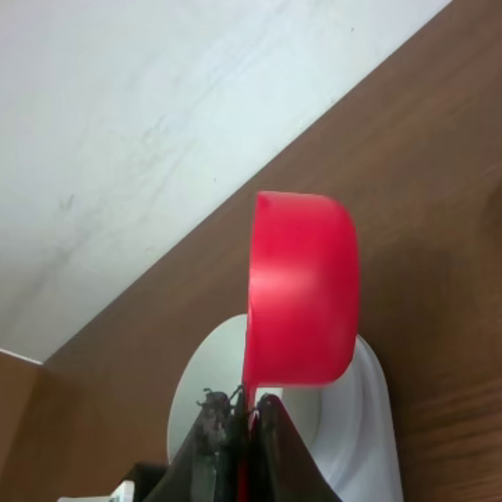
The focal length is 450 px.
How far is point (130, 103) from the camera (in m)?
0.564
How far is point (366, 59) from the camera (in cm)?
51.2
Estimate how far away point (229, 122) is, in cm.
57.7
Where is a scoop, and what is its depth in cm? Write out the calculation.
Position in the image: (303, 253)
Edge pixels: (297, 385), (309, 196)
Size in the image = √((309 - 297)² + (385 - 196)²) = 189 px
True size ≈ 4.3 cm
Distance = focal length × true size / size in the image = 450 × 4.3 / 189 = 10.2 cm
